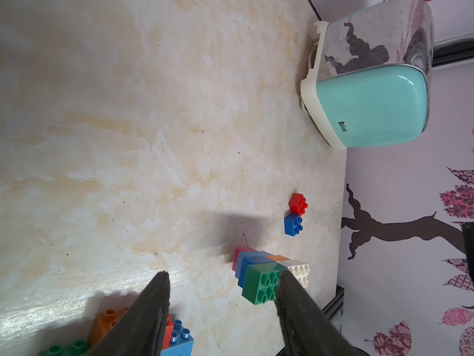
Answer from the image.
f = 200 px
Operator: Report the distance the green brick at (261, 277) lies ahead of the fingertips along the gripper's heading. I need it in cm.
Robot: approx. 7.9 centimeters
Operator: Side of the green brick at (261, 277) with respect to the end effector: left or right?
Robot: right
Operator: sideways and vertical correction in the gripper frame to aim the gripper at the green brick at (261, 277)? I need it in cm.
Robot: 4.3 centimeters to the right; 10.2 centimeters down
